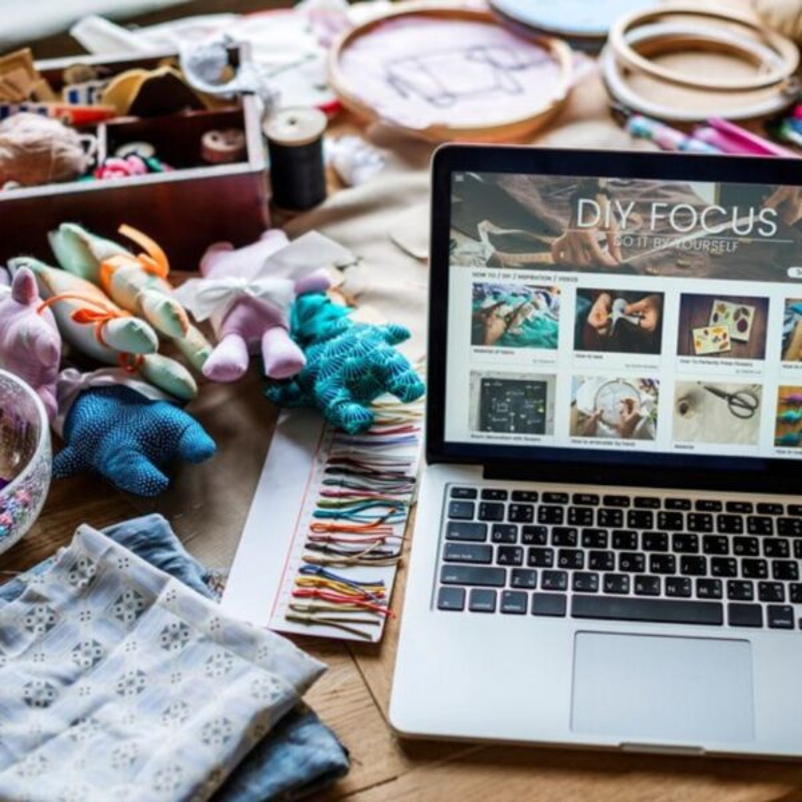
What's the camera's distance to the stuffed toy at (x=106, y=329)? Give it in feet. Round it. I'd estimate 4 feet.
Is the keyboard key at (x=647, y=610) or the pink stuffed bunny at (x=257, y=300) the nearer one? The closer one is the keyboard key.
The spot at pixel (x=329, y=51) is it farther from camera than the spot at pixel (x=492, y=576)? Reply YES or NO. YES.
